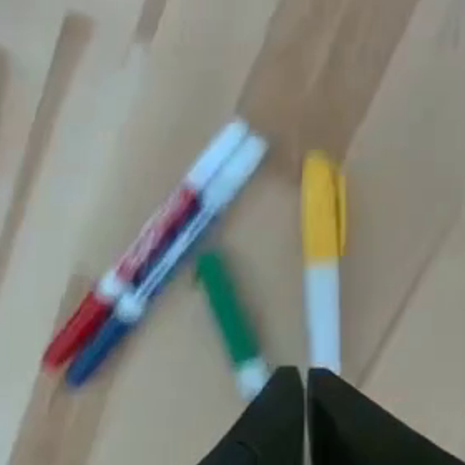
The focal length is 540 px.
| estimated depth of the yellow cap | 7 in |
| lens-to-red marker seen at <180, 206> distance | 8 in |
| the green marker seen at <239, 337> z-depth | 8 in |
